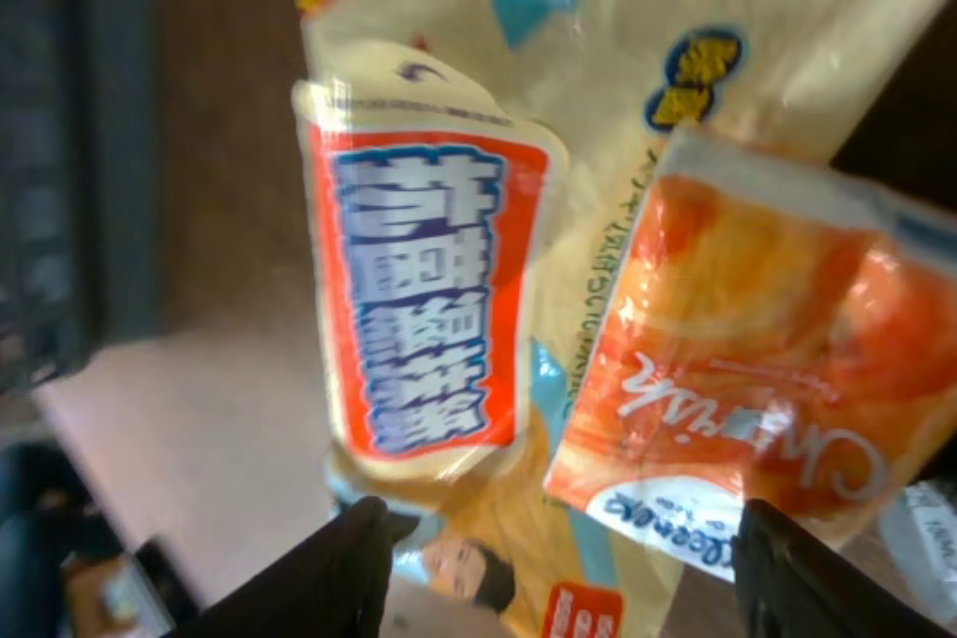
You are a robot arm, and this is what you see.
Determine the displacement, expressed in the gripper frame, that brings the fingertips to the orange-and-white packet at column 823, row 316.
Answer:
right: 0.035 m; up: 0.040 m; back: 0.003 m
